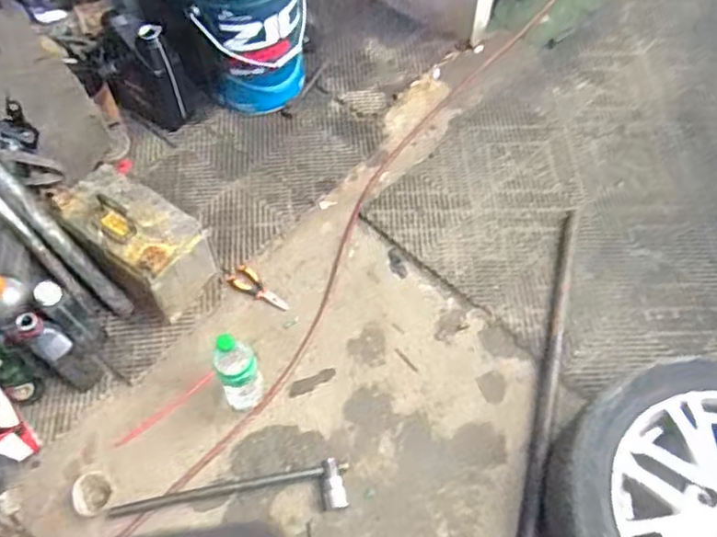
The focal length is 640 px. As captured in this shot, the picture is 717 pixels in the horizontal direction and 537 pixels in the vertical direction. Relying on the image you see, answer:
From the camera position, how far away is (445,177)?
5.255 feet

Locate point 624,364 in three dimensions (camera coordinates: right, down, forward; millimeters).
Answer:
(548, 198, 1321)

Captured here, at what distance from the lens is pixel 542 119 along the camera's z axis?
1641mm

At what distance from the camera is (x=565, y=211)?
1512 millimetres

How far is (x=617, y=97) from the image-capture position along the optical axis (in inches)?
64.98

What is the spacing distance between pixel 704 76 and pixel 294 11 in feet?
3.49

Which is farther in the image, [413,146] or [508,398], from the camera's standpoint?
[413,146]

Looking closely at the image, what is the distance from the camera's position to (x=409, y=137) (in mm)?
1683

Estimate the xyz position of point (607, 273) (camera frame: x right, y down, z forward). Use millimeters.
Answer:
(556, 11, 1428)

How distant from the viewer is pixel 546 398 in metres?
1.31

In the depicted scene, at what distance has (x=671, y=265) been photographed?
4.697 feet

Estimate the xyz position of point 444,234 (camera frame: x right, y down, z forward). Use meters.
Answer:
(0.203, -0.080, 1.516)

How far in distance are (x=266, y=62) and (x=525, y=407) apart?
39.81 inches

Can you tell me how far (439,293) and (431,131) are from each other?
1.595 ft

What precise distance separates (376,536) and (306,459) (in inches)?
7.77

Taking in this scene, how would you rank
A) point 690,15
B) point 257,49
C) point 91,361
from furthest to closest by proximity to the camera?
point 690,15
point 257,49
point 91,361

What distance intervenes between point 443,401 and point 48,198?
922mm

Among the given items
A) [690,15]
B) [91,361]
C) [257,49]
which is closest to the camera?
[91,361]

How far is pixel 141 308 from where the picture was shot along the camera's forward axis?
4.543 feet

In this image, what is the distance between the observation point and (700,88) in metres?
1.65

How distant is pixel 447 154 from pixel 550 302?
0.47 meters

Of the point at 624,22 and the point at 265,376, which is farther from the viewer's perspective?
the point at 624,22

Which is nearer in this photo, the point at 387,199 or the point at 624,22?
the point at 387,199
